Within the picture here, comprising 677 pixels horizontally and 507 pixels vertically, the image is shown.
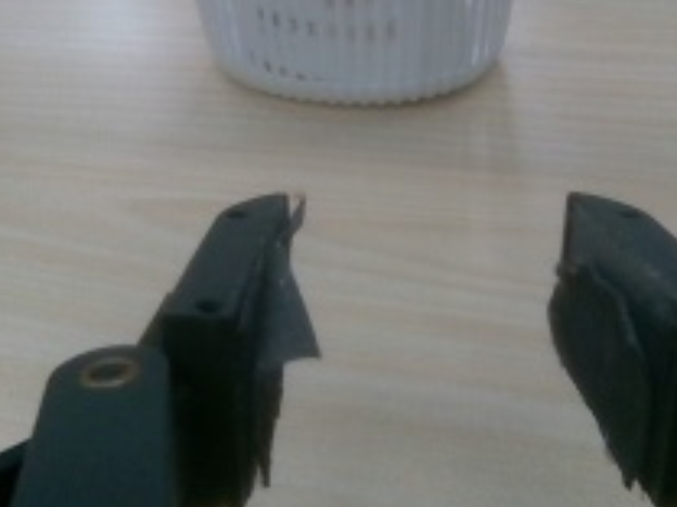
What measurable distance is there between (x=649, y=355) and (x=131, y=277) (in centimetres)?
18.6

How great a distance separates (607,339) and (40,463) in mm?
62

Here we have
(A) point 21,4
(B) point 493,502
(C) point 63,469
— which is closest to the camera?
(C) point 63,469

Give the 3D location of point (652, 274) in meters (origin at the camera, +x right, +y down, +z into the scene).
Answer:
(0.035, 0.002, 0.077)

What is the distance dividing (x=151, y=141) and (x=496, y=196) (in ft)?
0.474

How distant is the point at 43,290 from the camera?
230 mm

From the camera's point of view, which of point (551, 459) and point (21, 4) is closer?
point (551, 459)

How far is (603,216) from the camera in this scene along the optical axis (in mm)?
91

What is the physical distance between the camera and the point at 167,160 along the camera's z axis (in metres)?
0.286

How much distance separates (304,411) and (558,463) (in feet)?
0.215

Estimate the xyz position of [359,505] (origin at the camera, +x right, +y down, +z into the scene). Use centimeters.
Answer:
(0.5, 5.9, 17.0)

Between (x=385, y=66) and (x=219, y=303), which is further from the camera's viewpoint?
(x=385, y=66)

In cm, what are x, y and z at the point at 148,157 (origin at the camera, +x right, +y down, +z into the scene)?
(-7.7, -3.9, 28.8)

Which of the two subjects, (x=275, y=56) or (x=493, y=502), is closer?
(x=493, y=502)

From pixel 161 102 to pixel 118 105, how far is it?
1.9 cm

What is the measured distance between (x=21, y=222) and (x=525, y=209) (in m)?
0.183

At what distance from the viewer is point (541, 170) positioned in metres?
0.277

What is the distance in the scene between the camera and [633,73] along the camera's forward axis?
0.338 meters

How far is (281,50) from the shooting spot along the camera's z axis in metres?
0.302

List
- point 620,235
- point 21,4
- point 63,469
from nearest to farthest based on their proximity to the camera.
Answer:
point 63,469 → point 620,235 → point 21,4

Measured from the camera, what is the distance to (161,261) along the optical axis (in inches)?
9.42

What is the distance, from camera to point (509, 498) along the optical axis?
0.170 meters

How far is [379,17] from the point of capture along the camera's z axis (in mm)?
289
